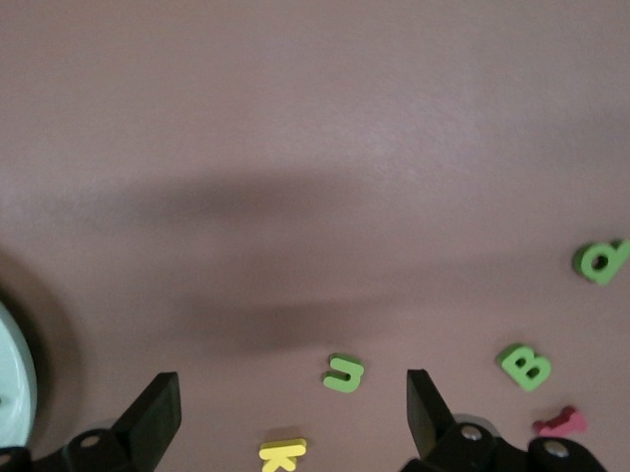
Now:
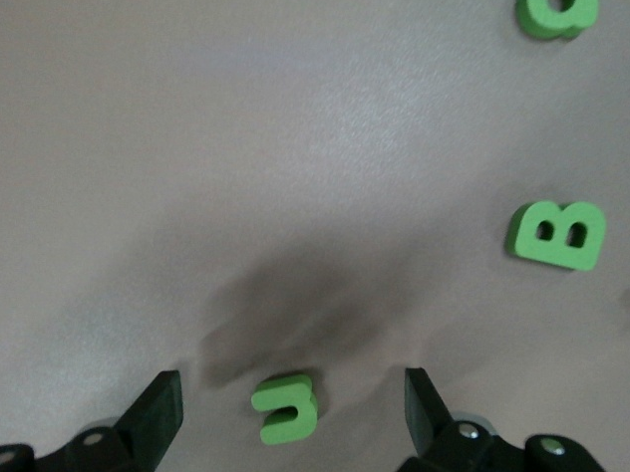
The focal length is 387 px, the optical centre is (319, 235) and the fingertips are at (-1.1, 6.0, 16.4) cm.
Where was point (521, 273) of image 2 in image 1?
[495, 373]
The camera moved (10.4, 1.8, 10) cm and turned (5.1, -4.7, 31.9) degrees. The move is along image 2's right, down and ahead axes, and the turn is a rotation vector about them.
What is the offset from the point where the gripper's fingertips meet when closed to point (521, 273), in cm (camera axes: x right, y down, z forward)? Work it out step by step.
In image 1: (495, 373)
Lens distortion: small
With the camera's turn undone = (495, 373) rotated by (-5.1, 4.7, -31.9) degrees = (599, 286)
Disparity in x = 599 − 521 = 78 px
Pixels from centre = 599 − 319 = 280 px
Depth = (focal length × move right − pixels from centre × move ahead) / disparity = (387 × 10.4 − 280 × 10) / 78 = (4024.8 − 2800) / 78 = 1224.8 / 78 = 15.7 cm
Right of the camera ≈ 8.4 cm
Down from the camera ≈ 1.5 cm
Offset = (right, down, depth) − fingertips = (8.4, 1.5, 15.7) − (-1.1, 6.0, 16.4) = (9.5, -4.5, -0.7) cm
Would the fingertips close on that exact spot? no
